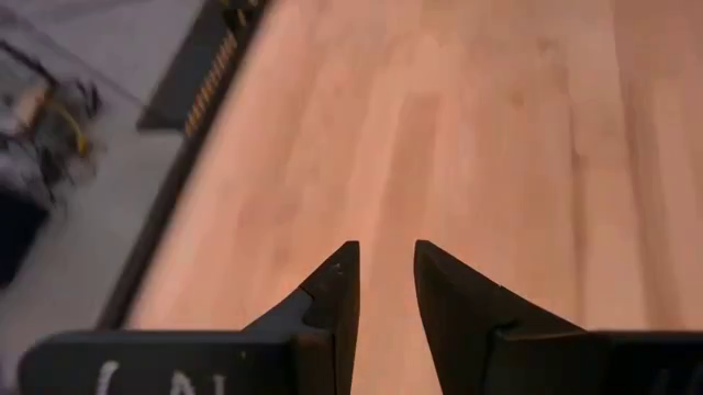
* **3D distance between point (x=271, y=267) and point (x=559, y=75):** 1.3 feet
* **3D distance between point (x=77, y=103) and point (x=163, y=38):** 2.5 feet
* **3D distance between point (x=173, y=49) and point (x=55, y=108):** 3.1 feet
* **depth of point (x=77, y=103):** 8.3 feet
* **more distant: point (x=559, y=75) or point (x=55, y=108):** point (x=55, y=108)
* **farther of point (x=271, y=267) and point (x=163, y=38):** point (x=163, y=38)
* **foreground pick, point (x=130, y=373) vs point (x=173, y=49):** point (x=130, y=373)
